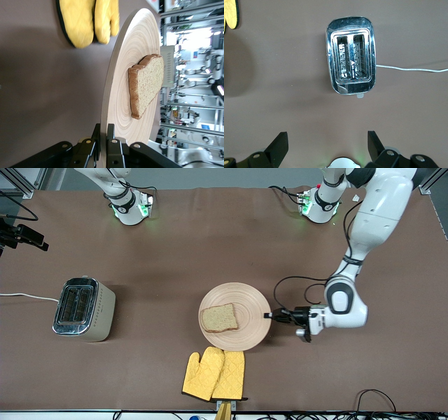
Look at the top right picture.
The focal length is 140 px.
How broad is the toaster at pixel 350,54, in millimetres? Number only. 153
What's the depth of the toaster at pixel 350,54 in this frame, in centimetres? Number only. 43.3
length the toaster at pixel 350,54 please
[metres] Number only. 0.246
